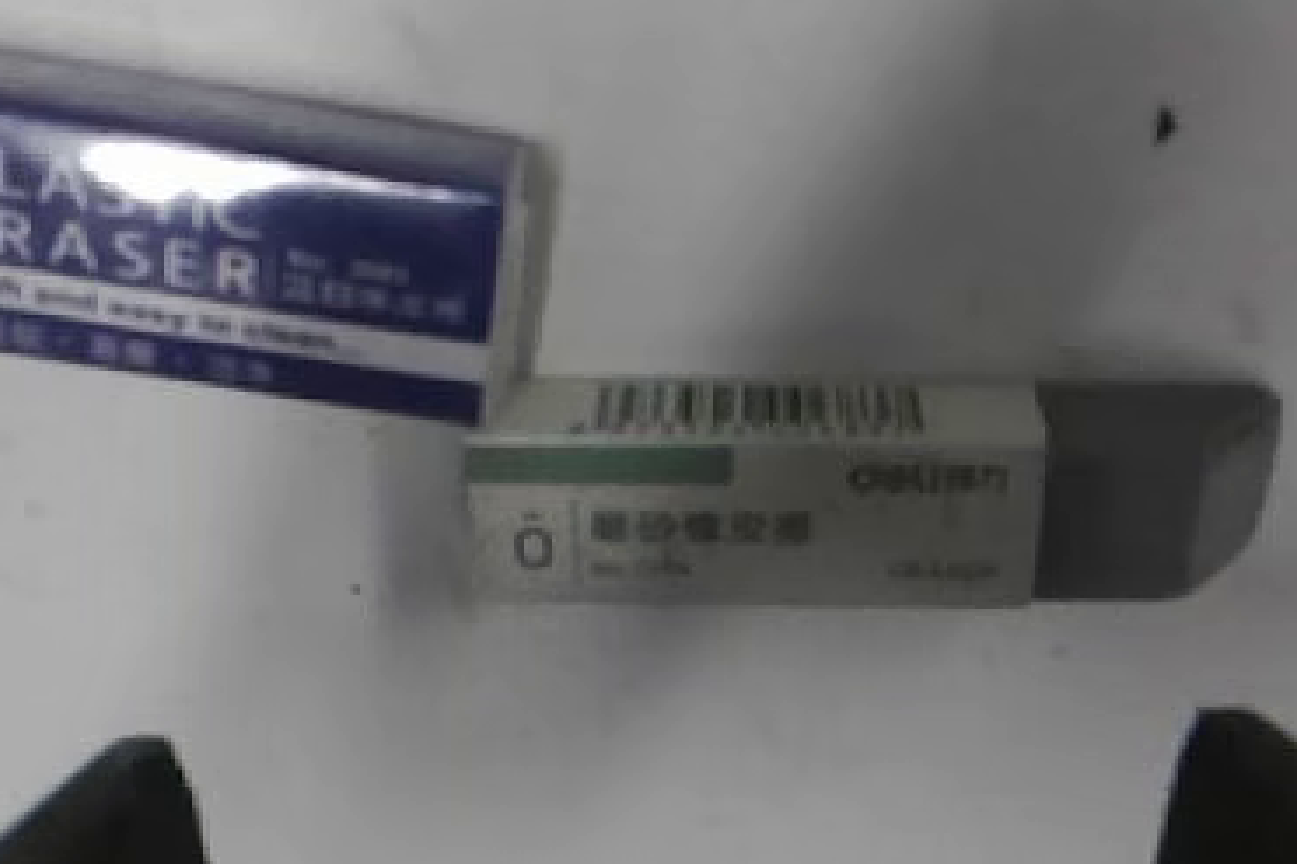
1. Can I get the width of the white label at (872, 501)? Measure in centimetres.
1.8 centimetres.
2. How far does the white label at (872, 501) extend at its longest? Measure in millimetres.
46 millimetres.
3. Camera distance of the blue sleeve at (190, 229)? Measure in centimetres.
12.6 centimetres.
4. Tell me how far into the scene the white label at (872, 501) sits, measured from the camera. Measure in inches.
5.5 inches.
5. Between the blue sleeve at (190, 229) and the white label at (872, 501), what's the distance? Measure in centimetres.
5.6 centimetres.
